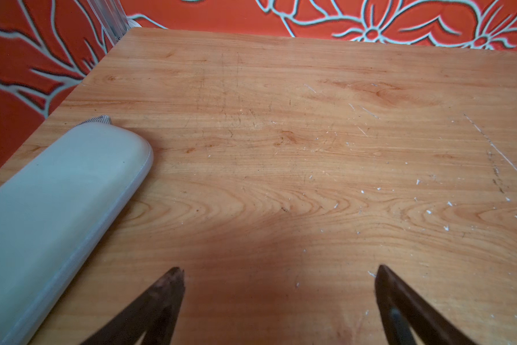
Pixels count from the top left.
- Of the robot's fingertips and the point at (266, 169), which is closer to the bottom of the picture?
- The robot's fingertips are nearer the bottom of the picture than the point at (266, 169).
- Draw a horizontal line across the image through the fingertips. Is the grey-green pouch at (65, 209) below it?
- No.
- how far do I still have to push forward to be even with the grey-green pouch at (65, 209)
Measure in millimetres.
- Approx. 40 mm.
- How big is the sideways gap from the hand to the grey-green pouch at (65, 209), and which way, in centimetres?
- Estimate: 13.9 cm to the left.
